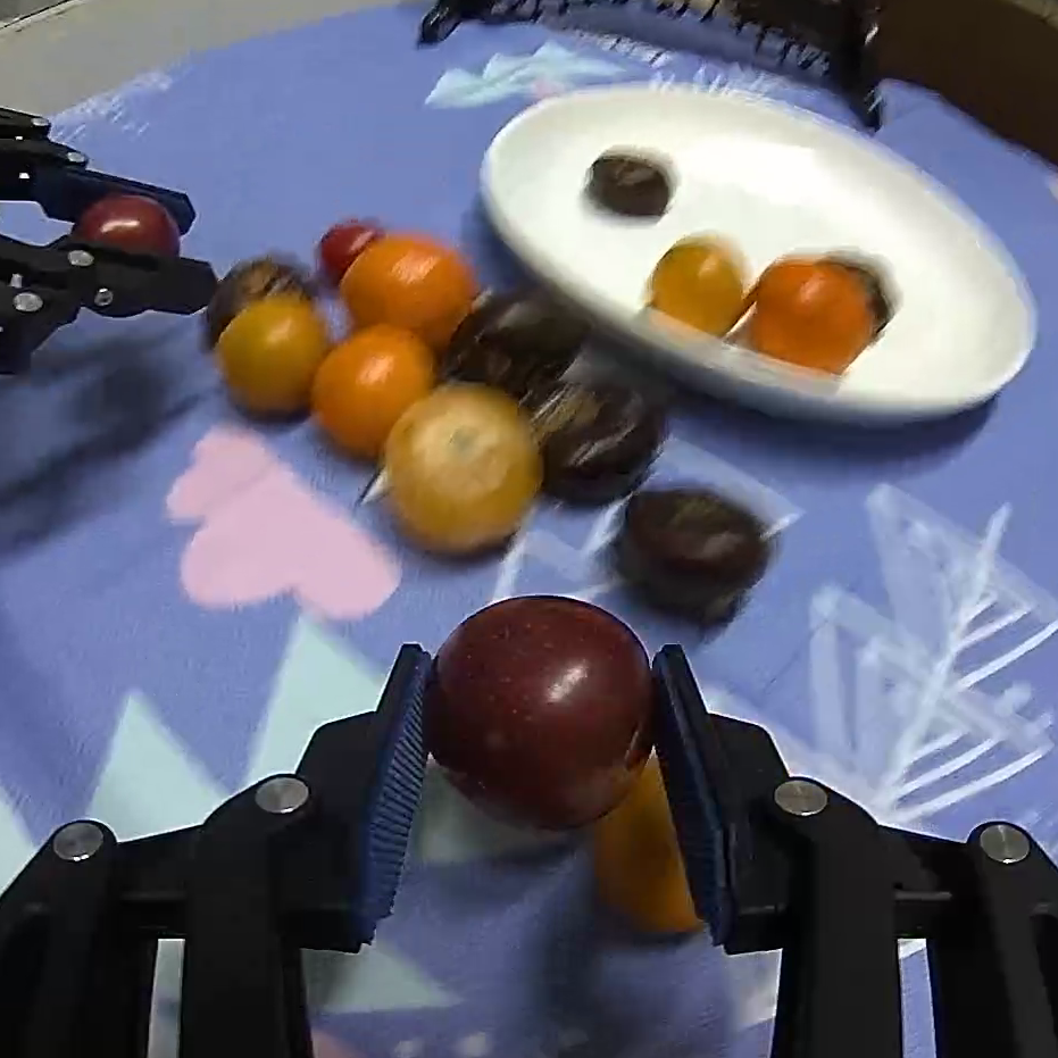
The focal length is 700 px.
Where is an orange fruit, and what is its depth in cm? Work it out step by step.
Pixel: (378, 373)
Opposite edges: (328, 435), (412, 332)
Span in the image = √((412 - 328)² + (435 - 332)²) = 133 px
Actual span ≈ 4.0 cm
Depth = focal length × actual span / span in the image = 700 × 4.0 / 133 = 21.1 cm
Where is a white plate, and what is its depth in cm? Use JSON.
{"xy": [769, 177], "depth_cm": 35.0}
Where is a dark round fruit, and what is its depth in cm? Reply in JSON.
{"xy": [542, 690], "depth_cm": 10.3}
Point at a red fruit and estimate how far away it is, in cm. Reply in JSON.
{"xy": [132, 224], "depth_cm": 17.1}
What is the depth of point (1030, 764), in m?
0.161
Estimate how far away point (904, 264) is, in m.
0.311
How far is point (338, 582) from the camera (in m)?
0.184
